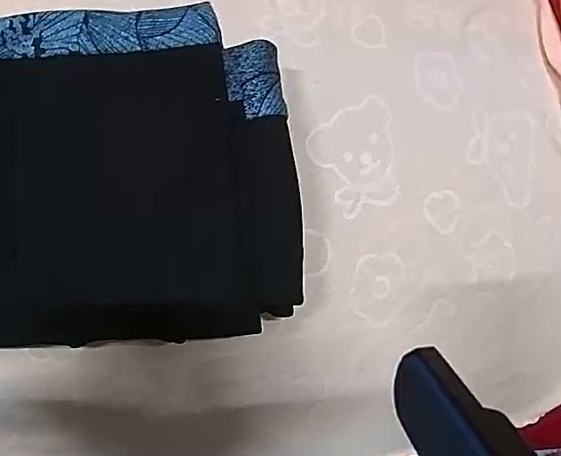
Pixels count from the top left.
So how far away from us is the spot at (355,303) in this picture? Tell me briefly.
That's 36 centimetres.

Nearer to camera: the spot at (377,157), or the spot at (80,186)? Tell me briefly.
The spot at (80,186) is closer.

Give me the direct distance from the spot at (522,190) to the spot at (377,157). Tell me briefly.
Estimated: 13 centimetres.

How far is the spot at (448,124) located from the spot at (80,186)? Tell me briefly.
Around 28 centimetres.

